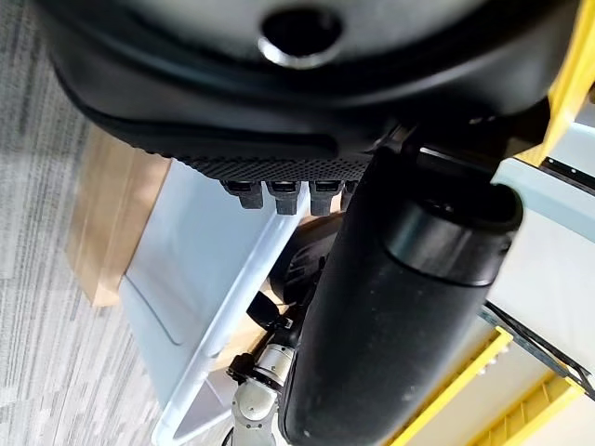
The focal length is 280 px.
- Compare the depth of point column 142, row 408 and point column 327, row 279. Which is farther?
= point column 142, row 408
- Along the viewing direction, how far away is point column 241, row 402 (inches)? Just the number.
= 13.9
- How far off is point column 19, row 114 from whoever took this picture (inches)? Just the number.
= 16.7
